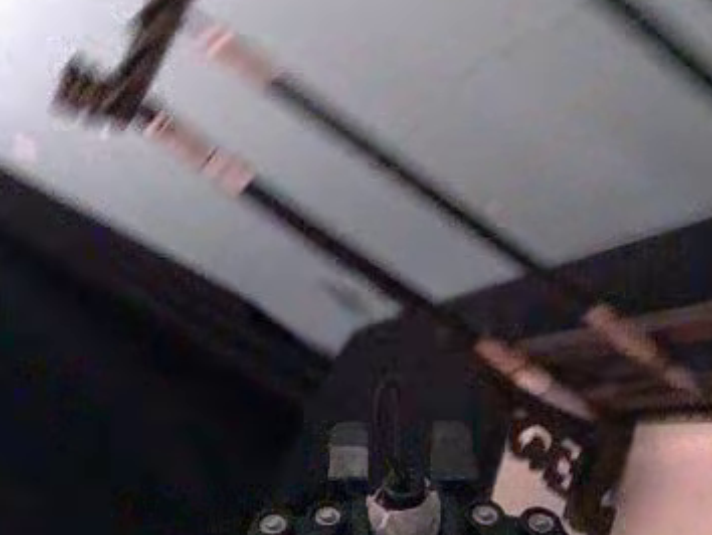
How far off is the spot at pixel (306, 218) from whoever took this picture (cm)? 36.0 cm.
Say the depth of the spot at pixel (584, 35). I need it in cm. Approximately 42.5 cm.
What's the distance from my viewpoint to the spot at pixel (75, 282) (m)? About 1.017 m from the camera.
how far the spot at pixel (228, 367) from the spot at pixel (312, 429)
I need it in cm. Straight line: 20.2 cm.
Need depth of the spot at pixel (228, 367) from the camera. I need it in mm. 1069 mm.
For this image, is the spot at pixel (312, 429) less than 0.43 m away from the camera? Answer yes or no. no
